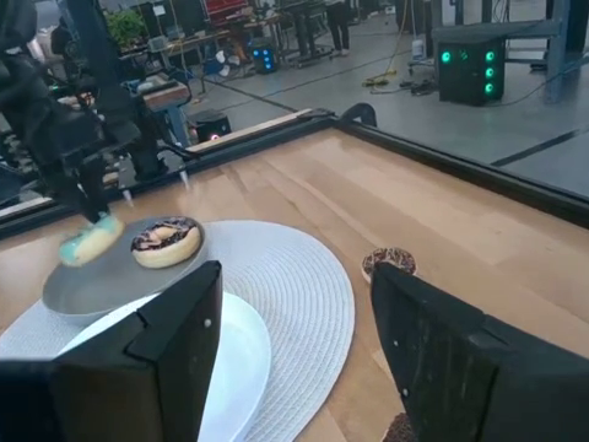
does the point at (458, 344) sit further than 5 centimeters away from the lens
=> yes
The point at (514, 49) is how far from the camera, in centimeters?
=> Estimated at 310.8 centimeters.
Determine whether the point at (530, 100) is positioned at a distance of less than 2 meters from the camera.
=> no
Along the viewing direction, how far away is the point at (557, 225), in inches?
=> Around 15.5 inches.
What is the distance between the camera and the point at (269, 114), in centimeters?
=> Somewhere near 360.7 centimeters.
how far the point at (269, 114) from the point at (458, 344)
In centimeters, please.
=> About 368.0 centimeters, straight-line.
